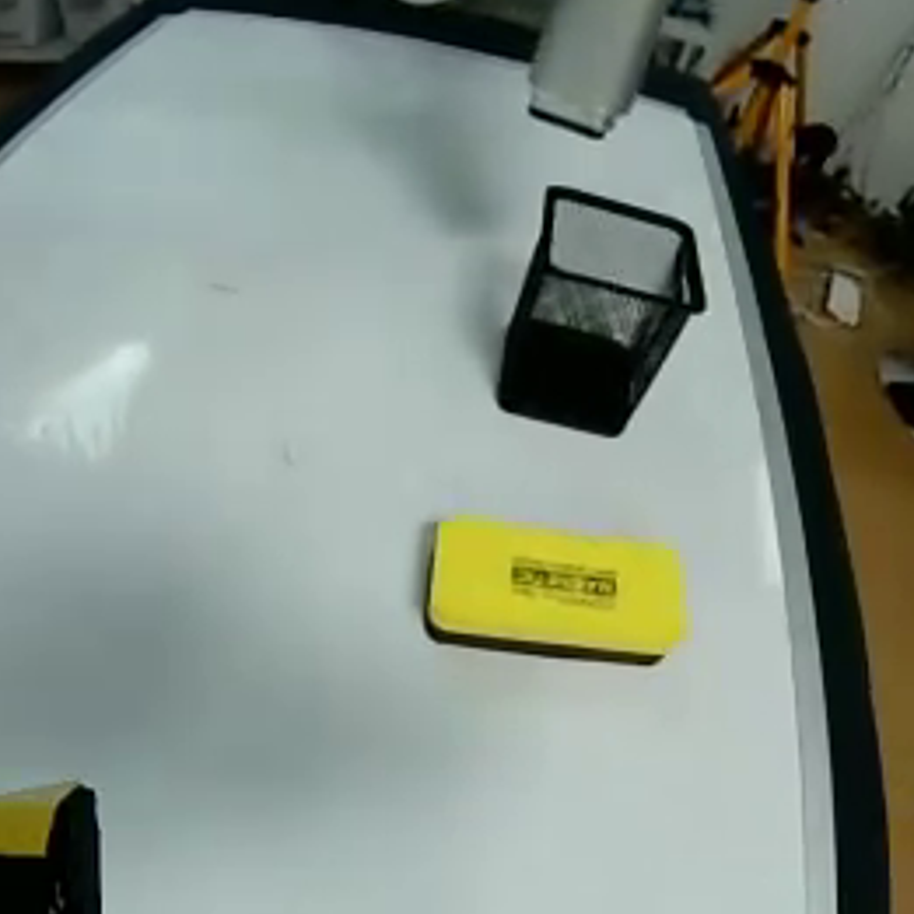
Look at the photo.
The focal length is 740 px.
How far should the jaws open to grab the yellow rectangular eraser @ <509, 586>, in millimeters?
51 millimeters, roughly.
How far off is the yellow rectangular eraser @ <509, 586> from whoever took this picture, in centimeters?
Roughly 29.8 centimeters from the viewpoint.
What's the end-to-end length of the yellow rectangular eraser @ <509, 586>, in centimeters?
That's around 10.7 centimeters.
